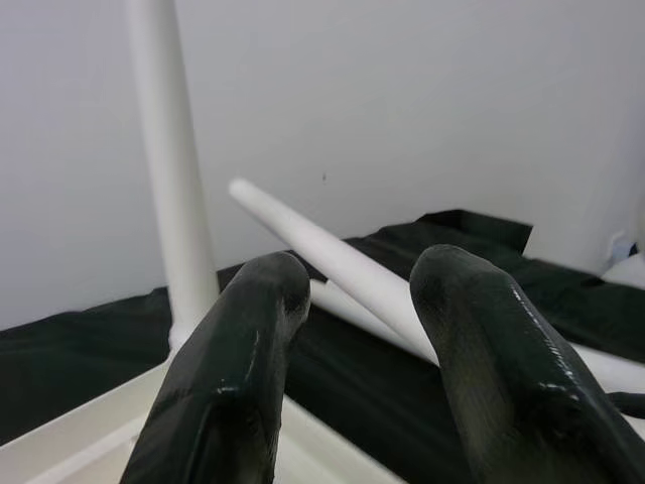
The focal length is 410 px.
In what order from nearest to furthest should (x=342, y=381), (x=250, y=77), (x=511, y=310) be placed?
(x=511, y=310) < (x=342, y=381) < (x=250, y=77)

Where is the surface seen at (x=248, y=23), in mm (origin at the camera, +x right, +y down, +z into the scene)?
(-82, -234, 439)

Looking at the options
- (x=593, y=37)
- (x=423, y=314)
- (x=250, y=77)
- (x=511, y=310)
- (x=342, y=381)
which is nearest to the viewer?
(x=511, y=310)

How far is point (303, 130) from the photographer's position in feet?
1.683

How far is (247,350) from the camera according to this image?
6.1 cm

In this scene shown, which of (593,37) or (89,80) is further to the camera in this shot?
(593,37)

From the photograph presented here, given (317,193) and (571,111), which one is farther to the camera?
(571,111)

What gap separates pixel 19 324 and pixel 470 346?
0.447 m

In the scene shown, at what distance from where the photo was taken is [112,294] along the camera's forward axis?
0.419 metres

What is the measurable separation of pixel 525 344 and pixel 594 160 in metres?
0.996

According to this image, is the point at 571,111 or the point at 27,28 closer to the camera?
the point at 27,28

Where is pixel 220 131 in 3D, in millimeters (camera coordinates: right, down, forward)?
(-114, -120, 448)

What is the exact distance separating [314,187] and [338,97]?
0.119 meters

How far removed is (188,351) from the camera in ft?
0.211

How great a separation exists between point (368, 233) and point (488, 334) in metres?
0.548

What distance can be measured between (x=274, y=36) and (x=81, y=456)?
0.430m

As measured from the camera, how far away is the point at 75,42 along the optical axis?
35.5 cm

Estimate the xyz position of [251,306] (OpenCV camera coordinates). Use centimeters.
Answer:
(-1.2, 1.1, 7.0)

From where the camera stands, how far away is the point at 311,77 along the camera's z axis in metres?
0.502

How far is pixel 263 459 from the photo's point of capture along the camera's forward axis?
0.213 feet

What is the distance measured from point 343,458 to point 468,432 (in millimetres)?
189

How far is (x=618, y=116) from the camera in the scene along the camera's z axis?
875 mm

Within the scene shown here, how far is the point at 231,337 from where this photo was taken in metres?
0.063
